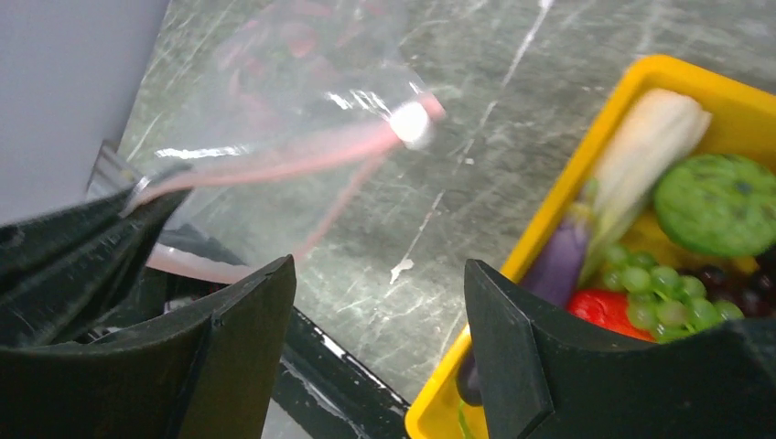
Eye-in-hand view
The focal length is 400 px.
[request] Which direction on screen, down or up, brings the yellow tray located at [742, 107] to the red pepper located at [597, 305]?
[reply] down
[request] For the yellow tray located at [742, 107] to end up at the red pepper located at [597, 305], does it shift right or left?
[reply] left
